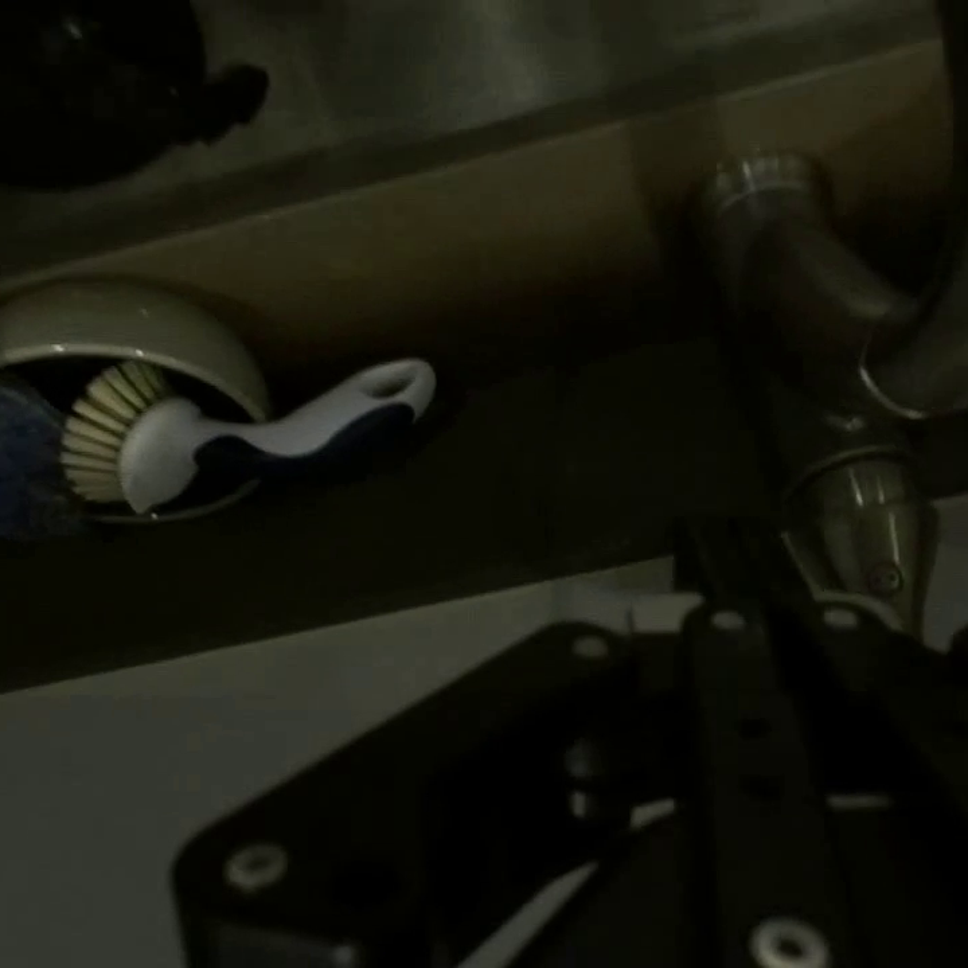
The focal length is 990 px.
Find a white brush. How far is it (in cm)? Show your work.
Location: (141, 434)
Opposite edges: (63, 437), (393, 436)
Size in the image = √((393 − 63)² + (437 − 436)²) = 330 px
Actual size ≈ 13.2 cm
Distance from the camera = focal length × actual size / size in the image = 990 × 13.2 / 330 = 39.6 cm
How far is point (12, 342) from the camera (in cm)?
37.6
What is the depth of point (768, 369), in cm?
35.6
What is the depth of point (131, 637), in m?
0.478
